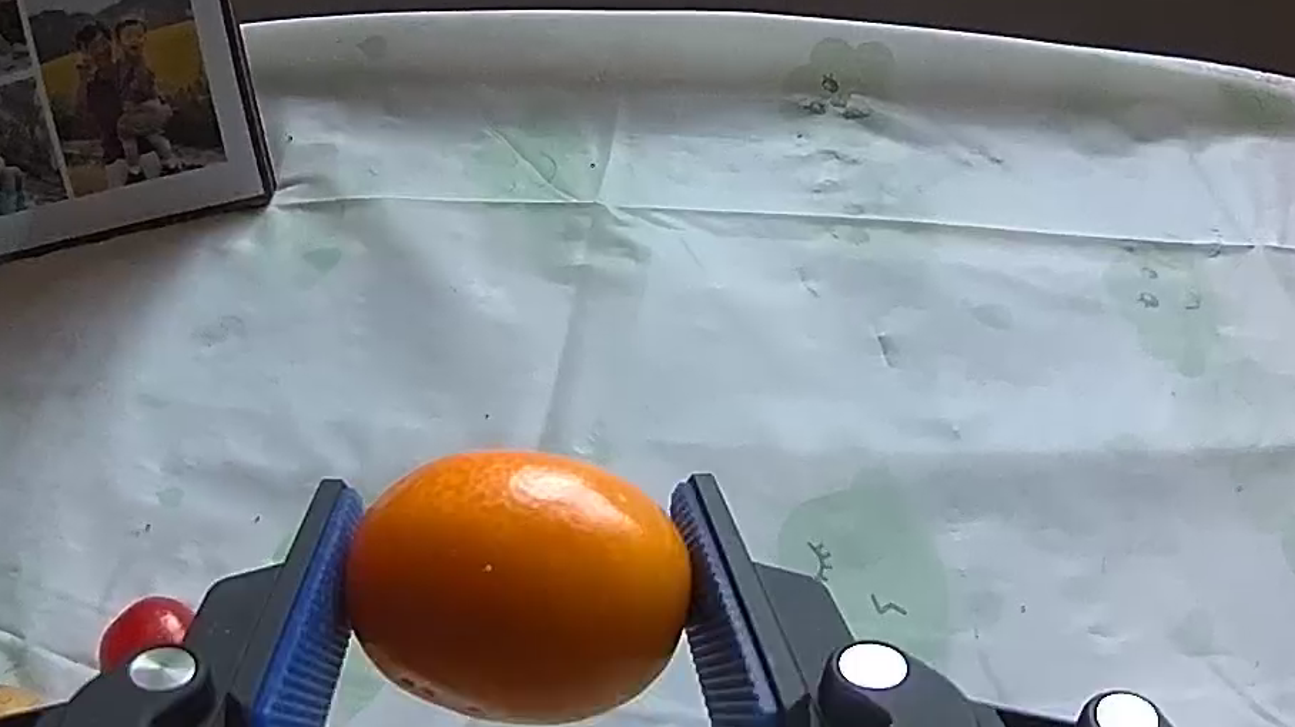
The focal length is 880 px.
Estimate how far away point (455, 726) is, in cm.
17.0
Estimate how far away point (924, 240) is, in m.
0.266
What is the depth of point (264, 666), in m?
0.079
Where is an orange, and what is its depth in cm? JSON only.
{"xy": [521, 586], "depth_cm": 9.6}
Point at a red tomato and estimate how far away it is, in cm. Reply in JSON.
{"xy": [156, 619], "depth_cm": 17.2}
